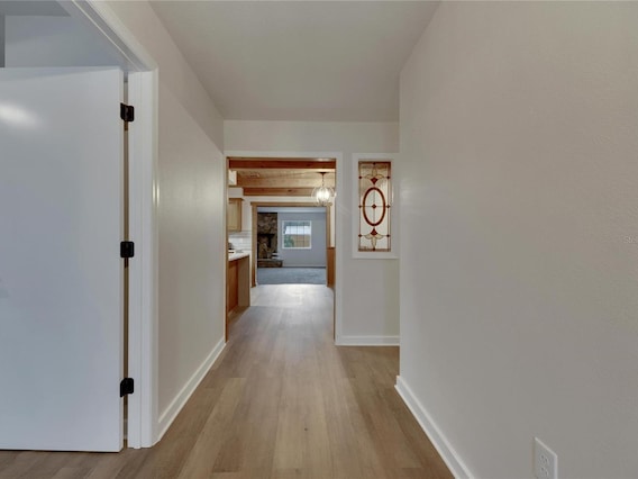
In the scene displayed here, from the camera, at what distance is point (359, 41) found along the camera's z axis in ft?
6.56

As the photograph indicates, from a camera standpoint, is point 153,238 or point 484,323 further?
point 153,238

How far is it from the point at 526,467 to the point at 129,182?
2.02 metres

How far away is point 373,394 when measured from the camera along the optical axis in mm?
2312

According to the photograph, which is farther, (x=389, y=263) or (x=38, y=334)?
(x=389, y=263)

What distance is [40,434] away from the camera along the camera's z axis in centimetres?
157

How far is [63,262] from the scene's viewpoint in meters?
1.55

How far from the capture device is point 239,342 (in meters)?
3.39

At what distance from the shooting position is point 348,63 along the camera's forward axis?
89.5 inches

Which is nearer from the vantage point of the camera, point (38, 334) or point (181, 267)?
point (38, 334)

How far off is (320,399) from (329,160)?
237 centimetres

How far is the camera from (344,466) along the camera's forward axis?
1565mm

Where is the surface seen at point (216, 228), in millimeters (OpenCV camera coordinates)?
(-994, -103, 3058)

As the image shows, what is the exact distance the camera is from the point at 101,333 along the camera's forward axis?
156 centimetres

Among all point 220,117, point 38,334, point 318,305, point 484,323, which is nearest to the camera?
point 484,323

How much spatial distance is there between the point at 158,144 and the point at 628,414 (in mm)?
2064

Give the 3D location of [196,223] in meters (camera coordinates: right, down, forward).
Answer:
(-0.94, -0.12, 2.42)

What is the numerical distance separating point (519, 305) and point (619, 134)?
566 millimetres

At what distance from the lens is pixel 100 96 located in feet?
5.10

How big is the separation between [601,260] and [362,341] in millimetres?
2769

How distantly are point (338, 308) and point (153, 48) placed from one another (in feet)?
8.76

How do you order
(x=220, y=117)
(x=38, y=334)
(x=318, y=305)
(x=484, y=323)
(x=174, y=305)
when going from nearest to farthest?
(x=484, y=323) < (x=38, y=334) < (x=174, y=305) < (x=220, y=117) < (x=318, y=305)

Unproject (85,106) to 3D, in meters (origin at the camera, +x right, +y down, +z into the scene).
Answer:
(-1.16, -0.66, 1.55)
